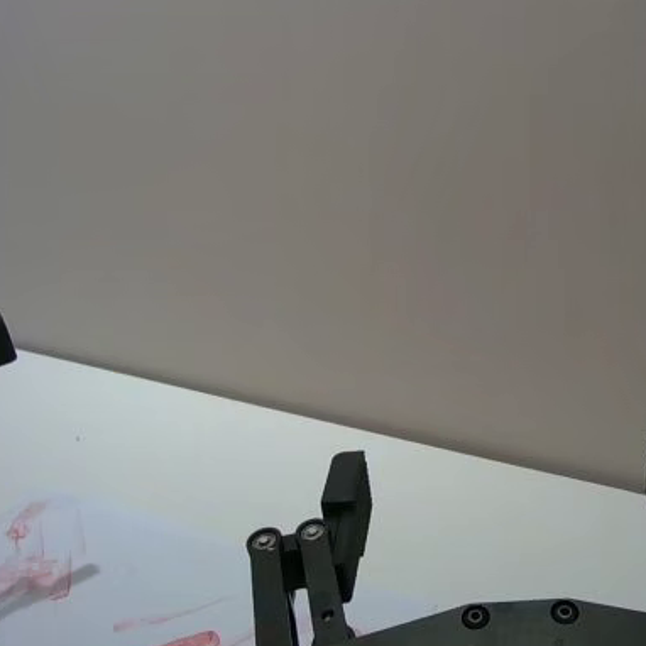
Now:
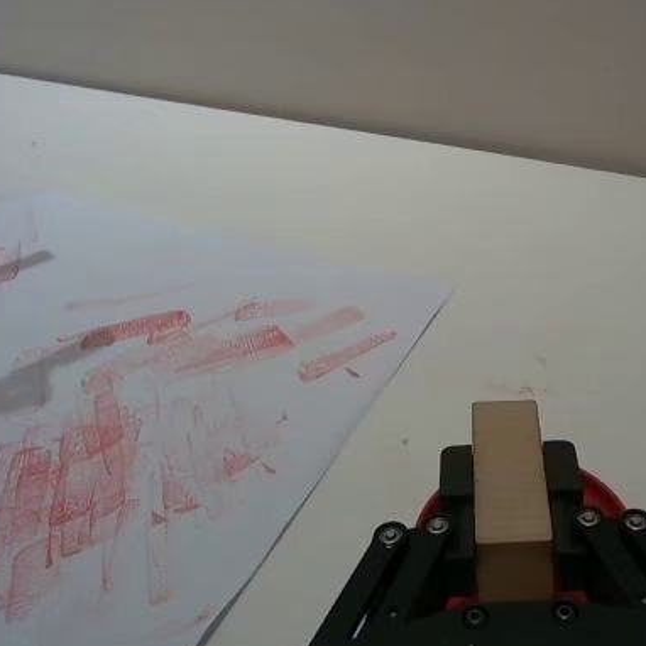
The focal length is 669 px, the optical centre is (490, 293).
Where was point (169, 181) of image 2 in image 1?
[197, 485]
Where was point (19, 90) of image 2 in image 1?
[64, 379]
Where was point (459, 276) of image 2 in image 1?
[441, 591]
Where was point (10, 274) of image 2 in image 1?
[64, 591]
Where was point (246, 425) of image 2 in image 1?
out of view
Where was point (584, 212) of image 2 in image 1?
[543, 521]
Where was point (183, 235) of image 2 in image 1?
[210, 547]
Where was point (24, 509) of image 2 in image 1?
out of view
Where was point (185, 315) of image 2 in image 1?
[214, 636]
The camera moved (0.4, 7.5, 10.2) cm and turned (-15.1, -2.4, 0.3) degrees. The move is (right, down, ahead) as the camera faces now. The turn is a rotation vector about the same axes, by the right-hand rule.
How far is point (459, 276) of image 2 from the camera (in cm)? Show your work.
In image 1: (441, 591)
Lens distortion: small
Corrected for the turn = (441, 591) rotated by (15.1, 2.4, -0.3) degrees = (473, 398)
Shift in y = 398 − 276 = 122 px
Pixels from centre = 398 − 293 = 105 px
Depth = (focal length × move down − pixels from centre × move ahead) / shift = (669 × 7.5 − 105 × 10.2) / 122 = (5017.5 − 1071) / 122 = 3946.5 / 122 = 32.3 cm
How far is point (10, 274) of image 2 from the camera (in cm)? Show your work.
In image 1: (64, 591)
Lens distortion: small
Corrected for the turn = (64, 591) rotated by (15.1, 2.4, -0.3) degrees = (133, 395)
Shift in x = 133 − 10 = 123 px
Pixels from centre = 133 − 490 = -357 px
Depth = (focal length × move right − pixels from centre × move ahead) / shift = (669 × 0.4 − (-357) × 10.2) / 123 = (267.6 − (-3641.4)) / 123 = 3909 / 123 = 31.8 cm
